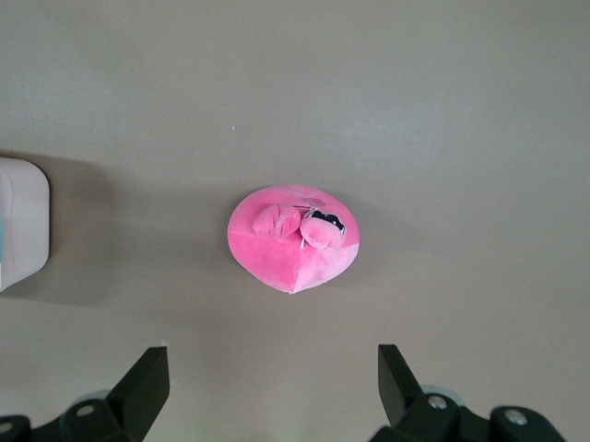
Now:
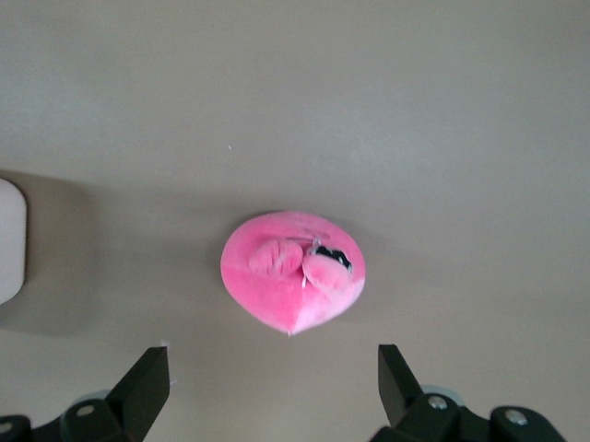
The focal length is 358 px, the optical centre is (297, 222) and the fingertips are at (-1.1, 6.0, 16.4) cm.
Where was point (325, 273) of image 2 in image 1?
[321, 233]
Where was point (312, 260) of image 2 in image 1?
[309, 222]
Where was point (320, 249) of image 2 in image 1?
[316, 213]
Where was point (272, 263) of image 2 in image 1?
[273, 225]
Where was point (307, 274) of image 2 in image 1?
[304, 235]
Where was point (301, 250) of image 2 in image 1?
[299, 214]
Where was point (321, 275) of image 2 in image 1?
[316, 235]
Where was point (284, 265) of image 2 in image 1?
[284, 226]
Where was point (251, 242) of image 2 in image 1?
[254, 210]
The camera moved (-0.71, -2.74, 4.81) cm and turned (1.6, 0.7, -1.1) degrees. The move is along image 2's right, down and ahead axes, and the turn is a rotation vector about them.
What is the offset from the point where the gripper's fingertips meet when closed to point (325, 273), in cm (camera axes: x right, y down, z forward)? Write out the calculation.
Match in image 1: (321, 233)
Lens distortion: small
With the camera's turn undone = (321, 233) rotated by (-1.6, -0.7, 1.1) degrees = (316, 243)
Disparity in y = 243 - 273 = -30 px
Pixels from centre = 243 - 222 = 21 px
Depth = (focal length * move down - pixels from centre * move ahead) / disparity = (358 * (-2.74) - 21 * 4.81) / (-30) = (-980.92 - 101.01) / (-30) = -1081.93 / (-30) = 36.1 cm
Right of the camera = (x - centre x) * depth / focal length = (325 - 297) * 36.1 / 358 = 2.8 cm
Down from the camera = (y - centre y) * depth / focal length = (273 - 222) * 36.1 / 358 = 5.1 cm
From the fingertips = (right, down, depth) - fingertips = (2.8, 5.1, 36.1) - (-1.1, 6.0, 16.4) = (3.9, -0.9, 19.7) cm
Is that point where the fingertips would close? no
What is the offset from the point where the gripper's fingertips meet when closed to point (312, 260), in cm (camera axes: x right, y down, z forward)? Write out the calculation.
Match in image 1: (309, 222)
Lens distortion: small
With the camera's turn undone = (309, 222) rotated by (-1.6, -0.7, 1.1) degrees = (305, 232)
Disparity in y = 232 - 260 = -28 px
Pixels from centre = 232 - 222 = 10 px
Depth = (focal length * move down - pixels from centre * move ahead) / disparity = (358 * (-2.74) - 10 * 4.81) / (-28) = (-980.92 - 48.1) / (-28) = -1029.02 / (-28) = 36.8 cm
Right of the camera = (x - centre x) * depth / focal length = (312 - 297) * 36.8 / 358 = 1.5 cm
Down from the camera = (y - centre y) * depth / focal length = (260 - 222) * 36.8 / 358 = 3.9 cm
From the fingertips = (right, down, depth) - fingertips = (1.5, 3.9, 36.8) - (-1.1, 6.0, 16.4) = (2.6, -2.1, 20.4) cm
Is that point where the fingertips would close? no
